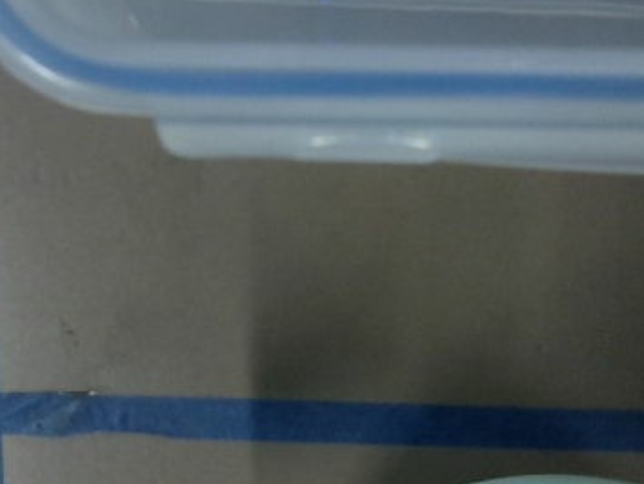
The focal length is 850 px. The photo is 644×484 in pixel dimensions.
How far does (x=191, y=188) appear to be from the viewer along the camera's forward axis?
6.93 inches

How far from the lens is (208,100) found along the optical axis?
0.103 metres

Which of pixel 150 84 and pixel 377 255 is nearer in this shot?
pixel 150 84

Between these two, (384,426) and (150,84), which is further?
(384,426)

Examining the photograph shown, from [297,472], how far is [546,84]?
4.46 inches

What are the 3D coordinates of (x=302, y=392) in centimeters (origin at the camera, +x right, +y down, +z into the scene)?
(-0.4, 3.3, 18.5)

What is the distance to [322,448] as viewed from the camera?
0.188 metres

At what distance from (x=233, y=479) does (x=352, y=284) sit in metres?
0.052

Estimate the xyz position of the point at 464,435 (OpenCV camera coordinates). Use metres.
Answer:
(0.032, 0.043, 0.189)

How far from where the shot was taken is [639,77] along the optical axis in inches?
4.30

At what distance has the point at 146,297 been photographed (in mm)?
180

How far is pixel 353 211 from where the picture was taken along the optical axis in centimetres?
17.9

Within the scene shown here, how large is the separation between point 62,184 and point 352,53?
65 millimetres

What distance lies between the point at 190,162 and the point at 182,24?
0.027 m

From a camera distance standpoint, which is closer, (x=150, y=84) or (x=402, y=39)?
(x=150, y=84)

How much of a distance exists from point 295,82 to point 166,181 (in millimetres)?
78

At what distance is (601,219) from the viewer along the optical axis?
182mm

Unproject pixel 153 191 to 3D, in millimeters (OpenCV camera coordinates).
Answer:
(-35, -10, 176)

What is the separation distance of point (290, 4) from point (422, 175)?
43mm

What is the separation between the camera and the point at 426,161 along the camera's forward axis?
0.573 ft

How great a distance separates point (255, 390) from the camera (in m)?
0.185
